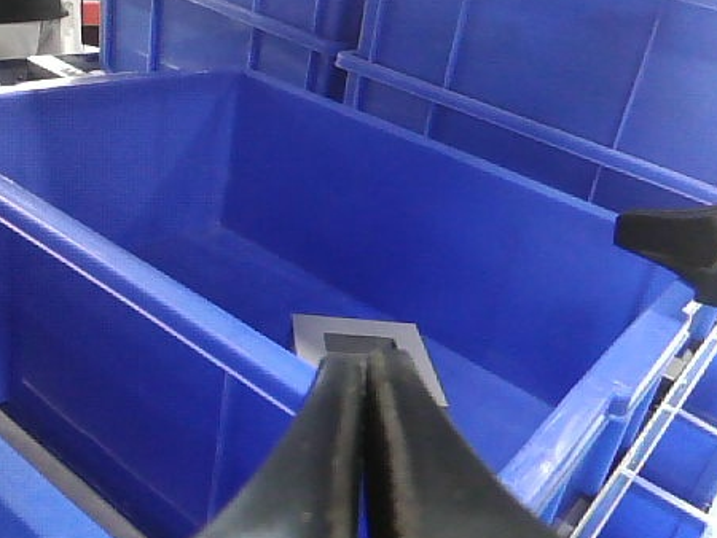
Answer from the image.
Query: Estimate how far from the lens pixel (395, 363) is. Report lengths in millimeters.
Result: 113 millimeters
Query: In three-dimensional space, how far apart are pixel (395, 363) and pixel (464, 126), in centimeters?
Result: 73.9 centimeters
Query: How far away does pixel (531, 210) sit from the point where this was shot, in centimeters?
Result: 61.4 centimeters
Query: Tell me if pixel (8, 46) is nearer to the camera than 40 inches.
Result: no
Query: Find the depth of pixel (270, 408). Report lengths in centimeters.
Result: 35.2 centimeters
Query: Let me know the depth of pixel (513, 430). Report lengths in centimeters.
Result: 61.0 centimeters
